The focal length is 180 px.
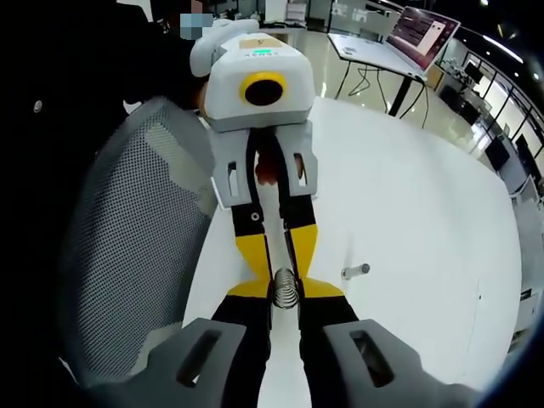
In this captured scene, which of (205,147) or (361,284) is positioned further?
(205,147)

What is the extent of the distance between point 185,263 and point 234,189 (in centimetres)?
17.7

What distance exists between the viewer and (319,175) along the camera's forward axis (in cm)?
29.2

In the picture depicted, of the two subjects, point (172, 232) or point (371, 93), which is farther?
point (371, 93)

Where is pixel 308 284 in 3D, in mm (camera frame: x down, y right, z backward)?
(50, 17, -99)

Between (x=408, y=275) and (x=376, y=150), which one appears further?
(x=376, y=150)

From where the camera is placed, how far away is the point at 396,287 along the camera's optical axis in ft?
0.66

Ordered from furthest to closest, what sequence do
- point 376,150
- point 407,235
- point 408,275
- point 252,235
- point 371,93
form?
point 371,93
point 376,150
point 407,235
point 408,275
point 252,235

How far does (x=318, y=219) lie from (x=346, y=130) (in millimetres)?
226

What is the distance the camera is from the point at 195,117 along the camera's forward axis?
0.22 metres

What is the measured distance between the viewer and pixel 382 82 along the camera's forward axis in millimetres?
1893

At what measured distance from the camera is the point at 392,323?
0.17 meters

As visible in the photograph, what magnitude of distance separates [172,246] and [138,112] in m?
0.18

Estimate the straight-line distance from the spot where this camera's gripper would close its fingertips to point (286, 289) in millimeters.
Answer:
19

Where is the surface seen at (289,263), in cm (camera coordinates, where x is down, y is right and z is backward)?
(8.0, 1.3, -22.4)

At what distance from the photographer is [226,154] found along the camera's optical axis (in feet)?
0.42

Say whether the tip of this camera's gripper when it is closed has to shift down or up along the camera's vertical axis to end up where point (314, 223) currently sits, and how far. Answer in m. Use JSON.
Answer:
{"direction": "up", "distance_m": 0.045}

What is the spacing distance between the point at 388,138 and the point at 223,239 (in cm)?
40.8

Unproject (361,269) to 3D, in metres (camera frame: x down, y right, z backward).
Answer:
(0.070, 0.086, -0.164)

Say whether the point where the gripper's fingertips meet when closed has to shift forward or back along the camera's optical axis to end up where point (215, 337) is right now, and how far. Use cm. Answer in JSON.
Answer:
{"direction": "back", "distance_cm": 7.6}

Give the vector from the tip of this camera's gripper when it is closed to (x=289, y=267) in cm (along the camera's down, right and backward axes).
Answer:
(2.3, 0.9, -9.6)

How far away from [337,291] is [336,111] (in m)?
0.42

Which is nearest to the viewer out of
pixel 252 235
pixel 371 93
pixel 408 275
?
pixel 252 235

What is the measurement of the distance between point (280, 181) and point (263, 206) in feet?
0.40

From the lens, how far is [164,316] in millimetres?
181

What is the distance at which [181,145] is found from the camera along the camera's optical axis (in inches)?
8.31

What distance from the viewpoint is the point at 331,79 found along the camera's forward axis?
1.98 m
